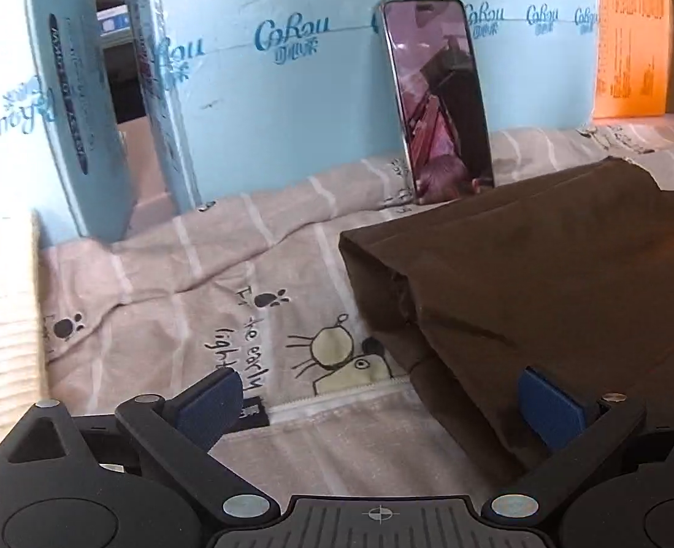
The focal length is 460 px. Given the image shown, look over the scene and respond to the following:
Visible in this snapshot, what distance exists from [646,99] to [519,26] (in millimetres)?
333

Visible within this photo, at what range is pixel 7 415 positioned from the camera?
0.534 feet

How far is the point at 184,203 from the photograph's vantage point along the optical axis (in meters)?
0.306

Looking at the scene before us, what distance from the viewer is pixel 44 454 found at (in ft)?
0.242

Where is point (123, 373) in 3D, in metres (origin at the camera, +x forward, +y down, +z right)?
(0.205, 0.049, -0.106)

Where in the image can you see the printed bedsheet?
[209,305]

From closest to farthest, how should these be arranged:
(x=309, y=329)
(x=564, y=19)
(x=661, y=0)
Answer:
1. (x=309, y=329)
2. (x=564, y=19)
3. (x=661, y=0)

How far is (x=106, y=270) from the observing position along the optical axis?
0.252 metres

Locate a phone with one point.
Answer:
(439, 97)

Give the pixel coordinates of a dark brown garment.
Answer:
(614,281)

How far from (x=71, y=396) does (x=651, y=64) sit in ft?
2.437

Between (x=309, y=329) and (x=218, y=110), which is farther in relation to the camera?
(x=218, y=110)

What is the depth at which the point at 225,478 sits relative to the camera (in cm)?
6.8

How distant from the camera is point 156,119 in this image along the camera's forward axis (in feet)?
1.088

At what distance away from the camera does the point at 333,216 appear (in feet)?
0.949

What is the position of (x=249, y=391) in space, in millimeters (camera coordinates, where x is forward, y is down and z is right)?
(191, 51, -38)

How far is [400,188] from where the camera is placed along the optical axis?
314mm

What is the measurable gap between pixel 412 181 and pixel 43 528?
29.9 centimetres

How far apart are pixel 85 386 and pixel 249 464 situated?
10.0cm

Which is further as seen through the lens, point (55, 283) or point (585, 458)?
point (55, 283)
